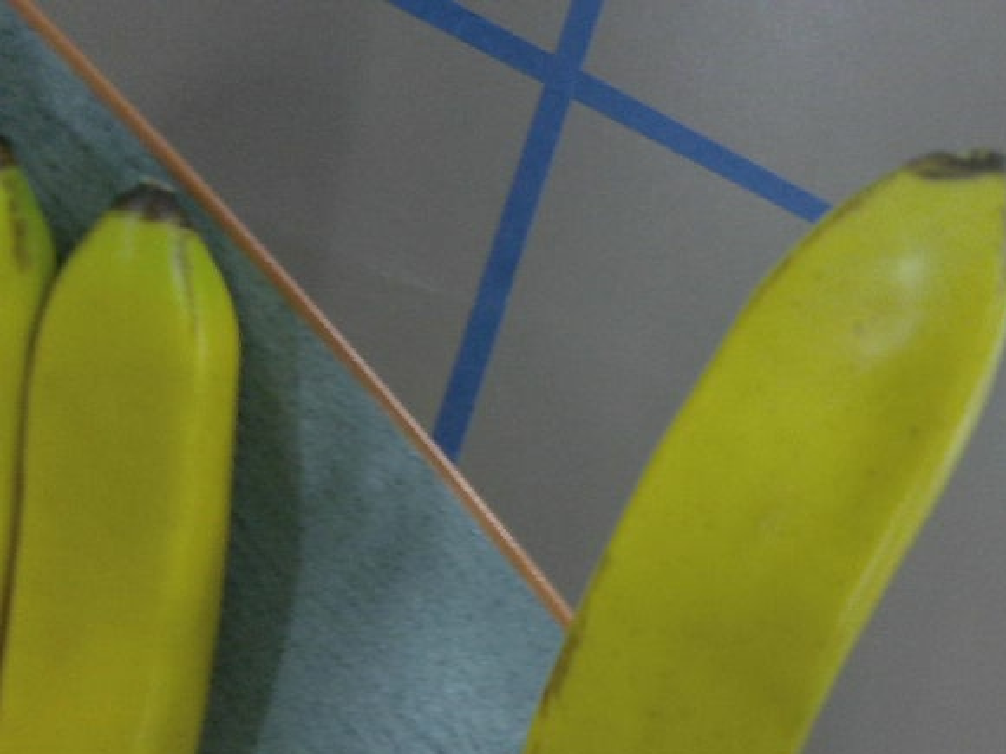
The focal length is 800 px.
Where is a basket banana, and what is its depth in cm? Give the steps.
Position in the image: (800, 468)
Edge pixels: (659, 446), (896, 565)
Apparent span = sqrt((896 - 659)**2 + (565 - 446)**2) = 265 px
Real span ~ 3.5 cm
Distance from the camera = focal length * real span / apparent span = 800 * 3.5 / 265 = 10.6 cm
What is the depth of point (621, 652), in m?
0.110
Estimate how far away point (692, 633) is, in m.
0.106
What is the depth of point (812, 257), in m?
0.117
